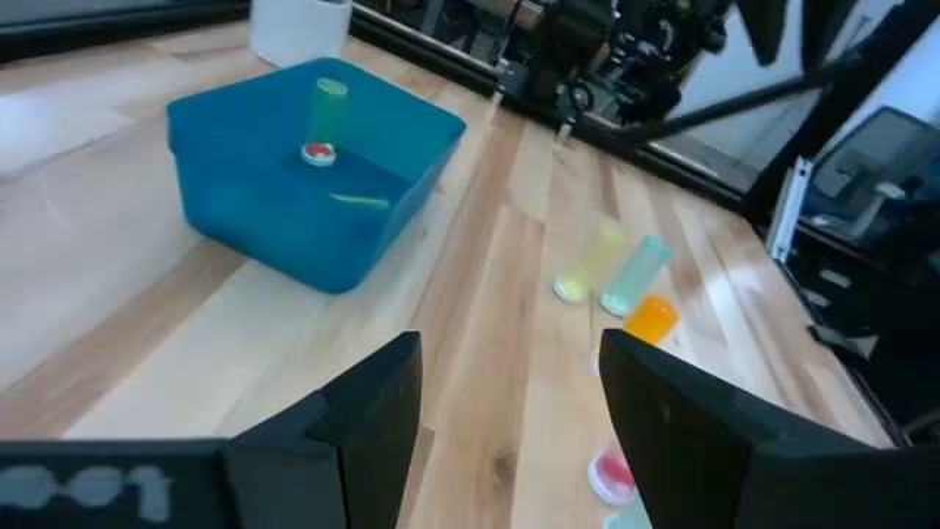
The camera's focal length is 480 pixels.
The side offset from the fingertips to the basket located at (x=251, y=206) works out to 12.8 centimetres to the left.
In the pointing direction, the distance still to close between the jaws and the basket located at (x=251, y=206) is 15.0 centimetres.
